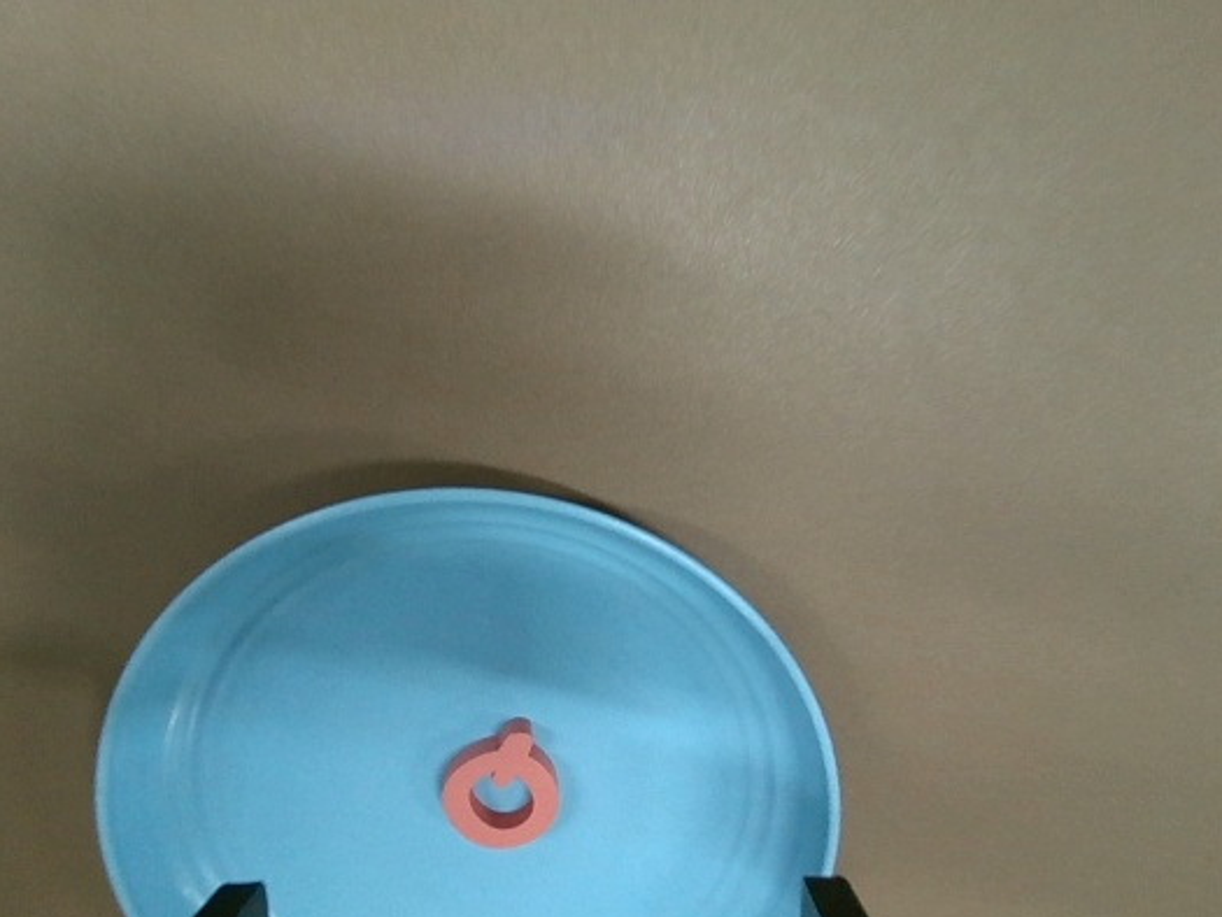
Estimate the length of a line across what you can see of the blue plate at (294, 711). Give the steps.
Physical size ≈ 19.2 cm
Opposite edges: (98, 799), (836, 799)
Apparent size = 836 - 98 = 738 px
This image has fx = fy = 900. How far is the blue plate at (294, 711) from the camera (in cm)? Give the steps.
Depth = focal length · physical size / apparent size = 900 · 19.2 / 738 = 23.4 cm
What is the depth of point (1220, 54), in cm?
20.3
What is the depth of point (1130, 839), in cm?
27.5
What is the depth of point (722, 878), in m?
0.267
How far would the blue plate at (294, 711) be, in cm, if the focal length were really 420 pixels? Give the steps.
Depth = focal length · physical size / apparent size = 420 · 19.2 / 738 = 10.9 cm
